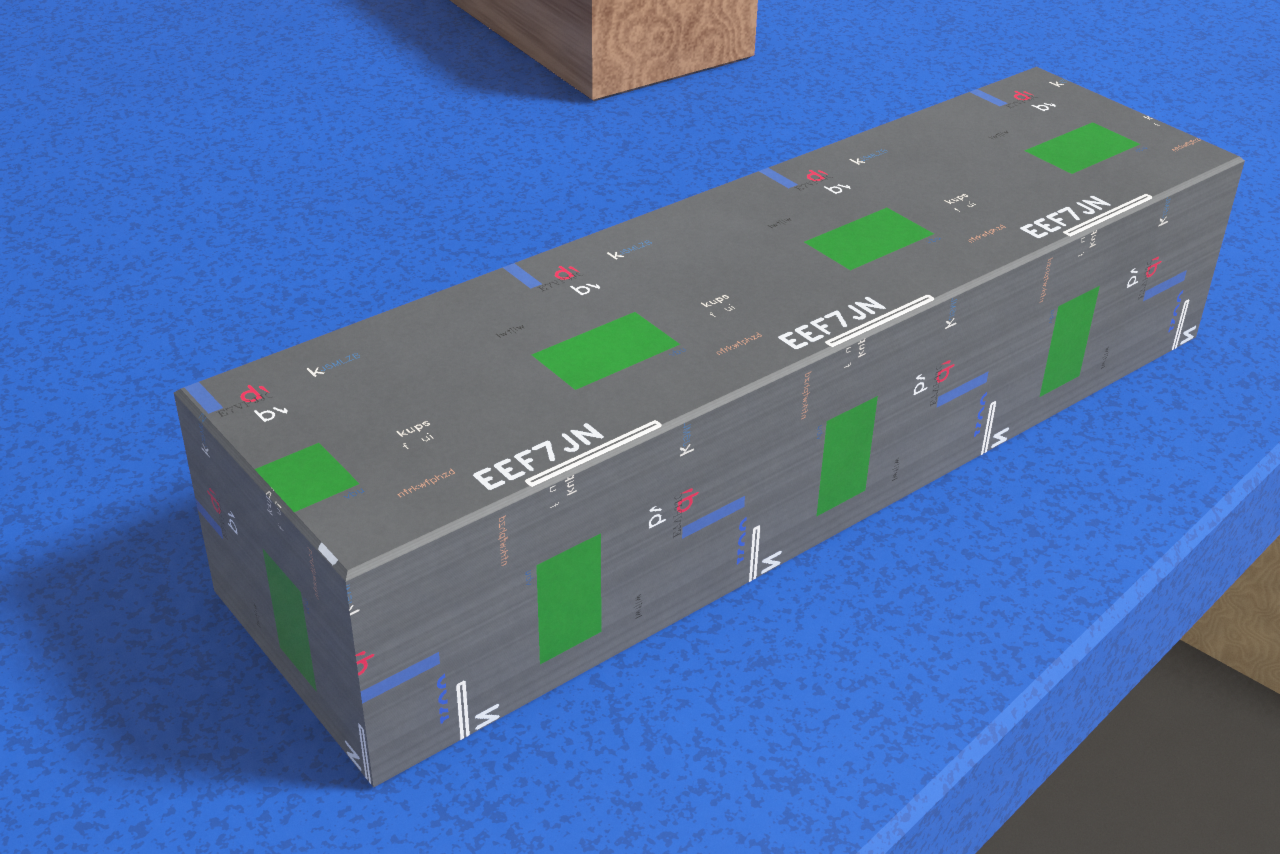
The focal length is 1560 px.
### Under 60 centimetres from the camera, the surface at [649, 84]? (Y/N)
Y

### Need depth of the box at pixel [684, 401] from the camera. Answer in a sentence.
The z-distance from the camera to the box at pixel [684, 401] is 21.6 centimetres.

### If I'm looking through this camera, how far away is the surface at [979, 361]? Answer in a sentence.
From the lens, the surface at [979, 361] is about 25.4 centimetres away.

### Depth of the surface at [158, 675] from the viewer? Answer in a sentence.
The depth of the surface at [158, 675] is 22.7 centimetres.

### how far away is the surface at [649, 84] from the box at pixel [684, 401]
Answer in a sentence.
The direct distance between the box at pixel [684, 401] and the surface at [649, 84] works out to 18.8 centimetres.

